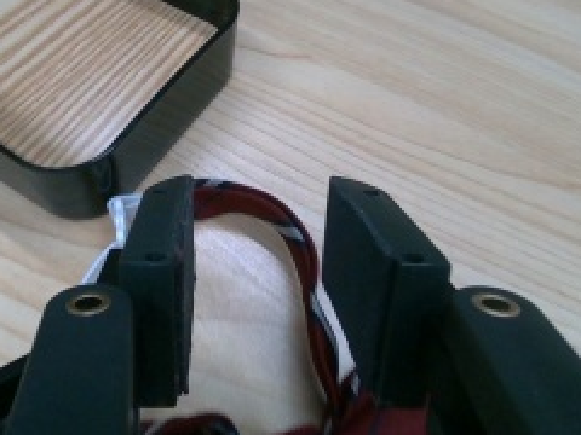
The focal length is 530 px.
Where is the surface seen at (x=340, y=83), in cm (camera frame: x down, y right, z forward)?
(-5.2, 1.9, 20.7)

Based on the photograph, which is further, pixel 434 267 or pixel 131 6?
pixel 131 6

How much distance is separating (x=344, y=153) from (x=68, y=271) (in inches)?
4.03

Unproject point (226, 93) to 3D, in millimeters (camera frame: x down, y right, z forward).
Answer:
(-48, -25, 198)

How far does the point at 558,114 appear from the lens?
21.3 centimetres

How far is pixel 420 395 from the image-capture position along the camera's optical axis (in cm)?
8.3

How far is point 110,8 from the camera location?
0.200 meters

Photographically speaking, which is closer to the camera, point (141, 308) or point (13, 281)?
point (141, 308)

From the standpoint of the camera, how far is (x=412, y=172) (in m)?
0.191

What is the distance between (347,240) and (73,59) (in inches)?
5.66

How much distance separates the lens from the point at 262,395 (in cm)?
14.8

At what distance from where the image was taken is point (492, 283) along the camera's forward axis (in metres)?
0.174

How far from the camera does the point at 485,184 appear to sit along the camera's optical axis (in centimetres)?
19.2

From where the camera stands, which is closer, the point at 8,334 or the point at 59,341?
the point at 59,341

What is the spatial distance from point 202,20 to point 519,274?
0.474 ft

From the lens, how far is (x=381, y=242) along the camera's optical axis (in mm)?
81

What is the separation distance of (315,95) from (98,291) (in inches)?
5.87
